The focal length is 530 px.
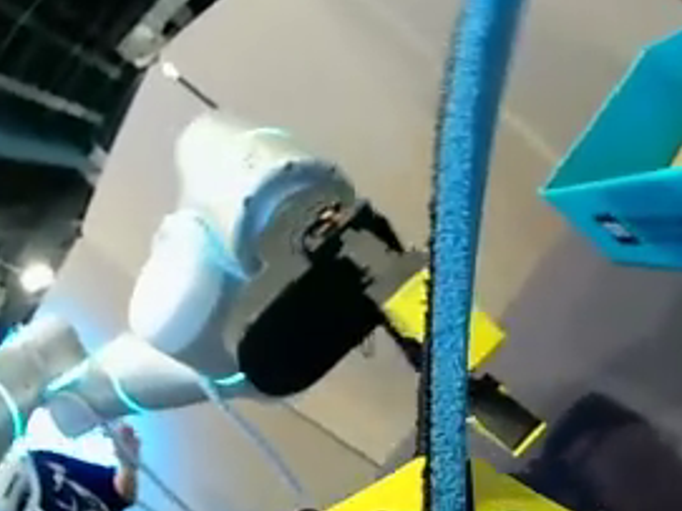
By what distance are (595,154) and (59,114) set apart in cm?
644.3

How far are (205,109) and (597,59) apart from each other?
1342 millimetres

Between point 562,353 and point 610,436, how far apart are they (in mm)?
191

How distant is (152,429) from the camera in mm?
1796

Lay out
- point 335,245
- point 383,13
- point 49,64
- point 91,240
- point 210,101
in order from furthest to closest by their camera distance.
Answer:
1. point 49,64
2. point 91,240
3. point 383,13
4. point 210,101
5. point 335,245

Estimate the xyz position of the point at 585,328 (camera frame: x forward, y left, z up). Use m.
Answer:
(0.605, -0.301, -0.092)

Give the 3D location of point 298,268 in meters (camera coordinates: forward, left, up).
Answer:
(0.276, 0.022, -0.006)

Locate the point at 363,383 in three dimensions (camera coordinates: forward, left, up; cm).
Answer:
(180.1, -7.1, -44.3)

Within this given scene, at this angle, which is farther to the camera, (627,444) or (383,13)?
(383,13)

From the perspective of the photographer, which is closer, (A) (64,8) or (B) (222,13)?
(B) (222,13)

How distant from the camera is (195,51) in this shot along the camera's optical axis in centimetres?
159.3

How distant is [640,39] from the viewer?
5.121 ft

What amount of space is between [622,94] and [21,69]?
5.591m

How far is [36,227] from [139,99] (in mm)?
5503

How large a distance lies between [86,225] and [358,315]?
1915 millimetres

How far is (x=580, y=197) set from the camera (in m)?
0.551

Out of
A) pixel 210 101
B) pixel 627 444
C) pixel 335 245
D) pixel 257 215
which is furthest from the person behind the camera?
pixel 210 101

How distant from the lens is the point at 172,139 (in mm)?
1667

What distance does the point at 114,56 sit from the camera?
5.577 metres

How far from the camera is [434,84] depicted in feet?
5.720

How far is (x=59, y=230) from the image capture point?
241.33 inches

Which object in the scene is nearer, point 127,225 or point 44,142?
point 127,225

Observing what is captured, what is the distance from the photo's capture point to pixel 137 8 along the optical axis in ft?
17.146
